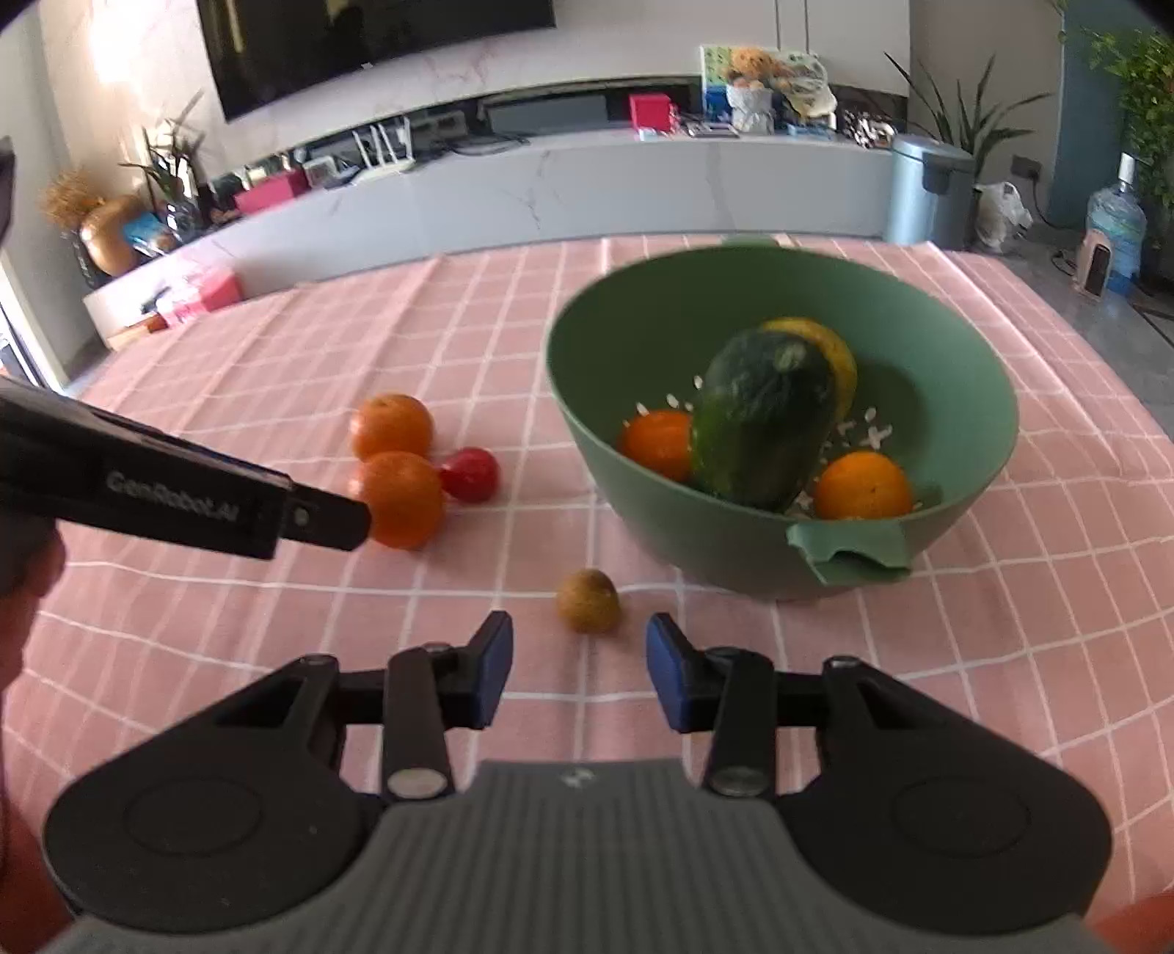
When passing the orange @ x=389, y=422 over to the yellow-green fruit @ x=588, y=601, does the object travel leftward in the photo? No
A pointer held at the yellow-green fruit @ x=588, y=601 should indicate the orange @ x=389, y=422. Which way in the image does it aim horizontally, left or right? Left
